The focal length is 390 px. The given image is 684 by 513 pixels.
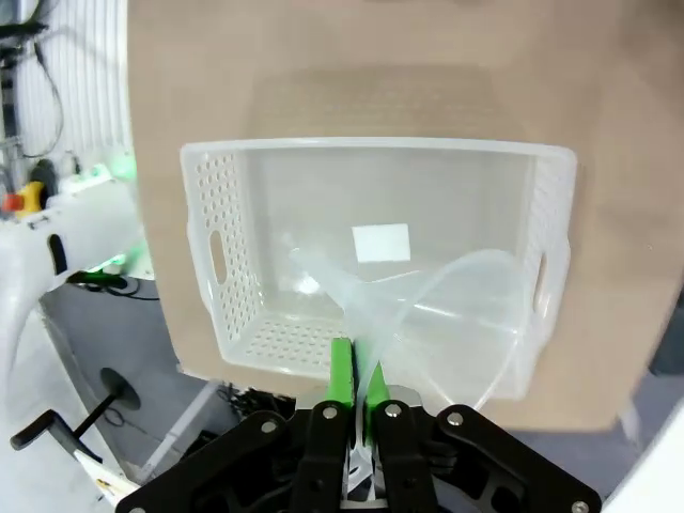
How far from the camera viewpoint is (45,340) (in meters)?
2.072

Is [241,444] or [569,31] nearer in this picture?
[241,444]

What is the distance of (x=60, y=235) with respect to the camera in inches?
17.26

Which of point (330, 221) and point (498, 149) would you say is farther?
point (330, 221)

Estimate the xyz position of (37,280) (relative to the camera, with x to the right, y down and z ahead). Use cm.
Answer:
(-40.9, 2.7, 40.3)

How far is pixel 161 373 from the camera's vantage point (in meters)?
1.998

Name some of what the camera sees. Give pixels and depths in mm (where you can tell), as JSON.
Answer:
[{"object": "funnel", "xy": [470, 310]}, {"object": "white slip", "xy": [382, 242], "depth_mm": 354}]

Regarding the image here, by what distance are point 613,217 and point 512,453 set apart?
296 mm

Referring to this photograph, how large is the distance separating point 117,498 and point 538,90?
1.916 meters

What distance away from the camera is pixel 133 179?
55.6 cm

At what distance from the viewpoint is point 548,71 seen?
250mm

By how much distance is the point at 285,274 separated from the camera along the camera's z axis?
39.6 centimetres

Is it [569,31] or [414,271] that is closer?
[569,31]

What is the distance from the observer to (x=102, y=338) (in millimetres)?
2034

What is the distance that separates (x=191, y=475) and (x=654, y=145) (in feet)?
1.241

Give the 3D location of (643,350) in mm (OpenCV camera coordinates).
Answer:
(332, 99, 330)

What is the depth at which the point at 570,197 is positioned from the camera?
226 mm

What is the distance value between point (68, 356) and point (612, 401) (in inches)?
118.56
